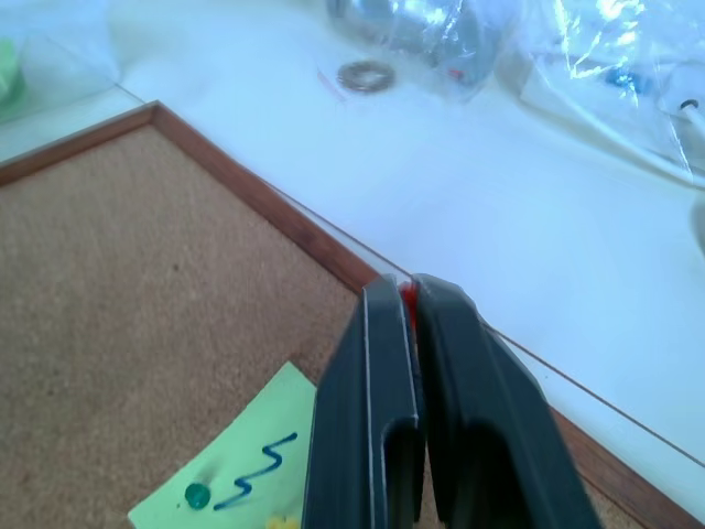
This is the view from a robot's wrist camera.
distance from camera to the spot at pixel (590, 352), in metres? About 0.223 metres
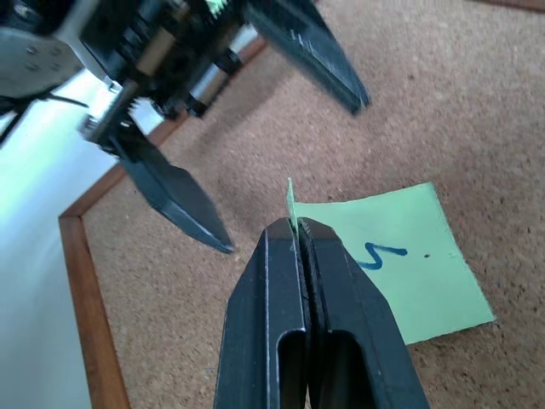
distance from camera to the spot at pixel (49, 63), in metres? About 0.208 metres
